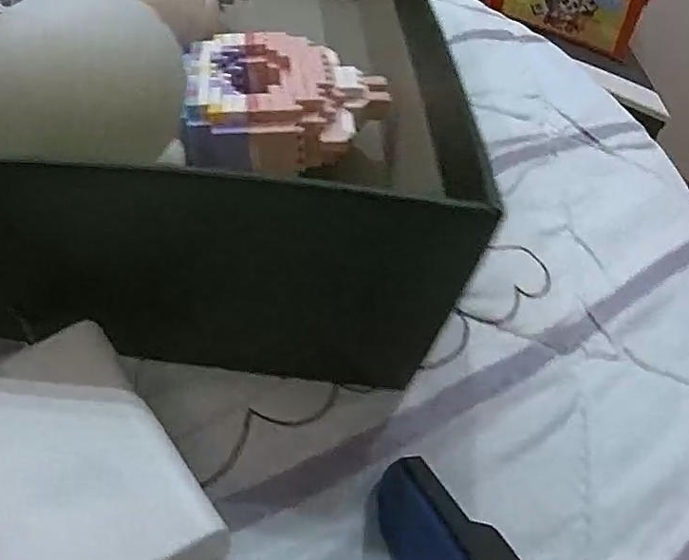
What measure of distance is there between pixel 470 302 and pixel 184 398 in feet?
0.251

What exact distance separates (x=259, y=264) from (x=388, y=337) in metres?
0.032

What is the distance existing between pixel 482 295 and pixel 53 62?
0.380 ft

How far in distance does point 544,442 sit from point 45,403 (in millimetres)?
108

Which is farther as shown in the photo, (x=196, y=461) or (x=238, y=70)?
(x=238, y=70)

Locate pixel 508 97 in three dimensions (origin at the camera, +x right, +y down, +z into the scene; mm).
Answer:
(68, -71, 219)

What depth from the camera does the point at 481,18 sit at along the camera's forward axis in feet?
0.875

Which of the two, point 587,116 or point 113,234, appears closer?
point 113,234

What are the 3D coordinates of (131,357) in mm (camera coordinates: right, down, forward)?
(-46, 17, 122)

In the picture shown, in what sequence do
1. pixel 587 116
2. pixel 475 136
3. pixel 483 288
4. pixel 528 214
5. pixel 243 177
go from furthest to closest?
pixel 587 116
pixel 528 214
pixel 483 288
pixel 475 136
pixel 243 177

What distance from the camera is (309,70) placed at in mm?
157

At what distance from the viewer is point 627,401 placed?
5.56 inches

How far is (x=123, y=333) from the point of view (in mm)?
115

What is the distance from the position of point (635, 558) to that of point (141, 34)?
15.2 centimetres

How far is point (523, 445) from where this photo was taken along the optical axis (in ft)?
0.419

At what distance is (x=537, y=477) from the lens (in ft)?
0.404

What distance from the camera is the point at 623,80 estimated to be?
3.322ft

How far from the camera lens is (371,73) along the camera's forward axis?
8.22 inches

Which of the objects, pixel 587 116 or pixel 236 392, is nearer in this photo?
pixel 236 392

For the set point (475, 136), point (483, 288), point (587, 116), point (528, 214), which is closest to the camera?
point (475, 136)

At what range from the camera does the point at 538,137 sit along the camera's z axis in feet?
0.677

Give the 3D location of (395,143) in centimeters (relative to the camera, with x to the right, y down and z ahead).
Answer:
(1.5, -3.8, 16.1)

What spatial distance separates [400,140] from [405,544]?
101 millimetres
